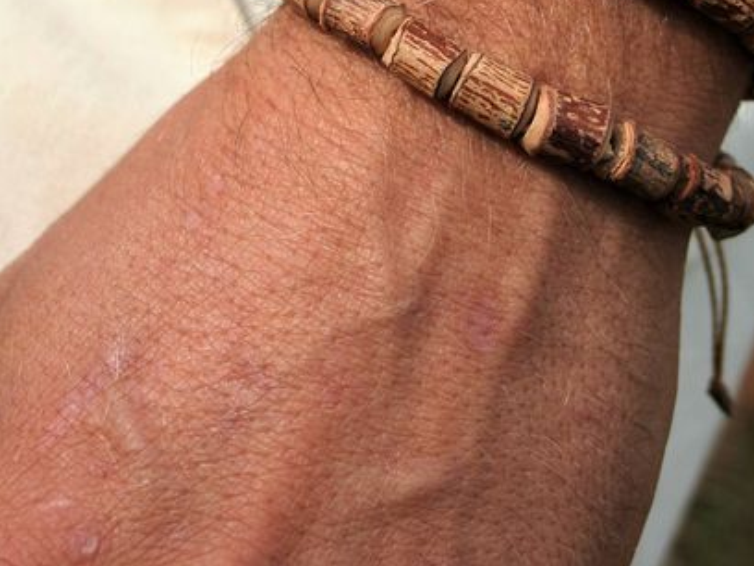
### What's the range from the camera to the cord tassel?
379 millimetres

